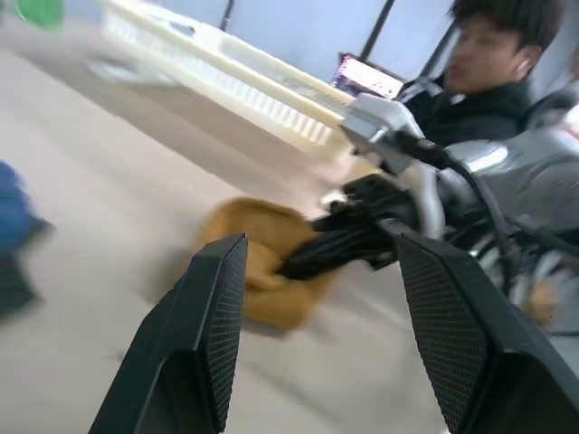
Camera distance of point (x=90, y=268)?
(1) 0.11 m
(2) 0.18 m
2
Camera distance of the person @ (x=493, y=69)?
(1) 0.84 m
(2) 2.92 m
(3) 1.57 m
1
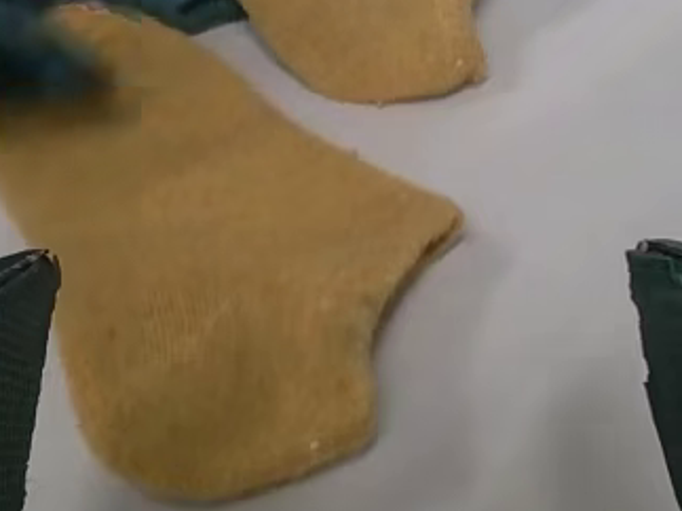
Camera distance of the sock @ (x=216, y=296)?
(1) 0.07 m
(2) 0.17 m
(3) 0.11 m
2
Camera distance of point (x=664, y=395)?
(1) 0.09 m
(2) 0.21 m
1
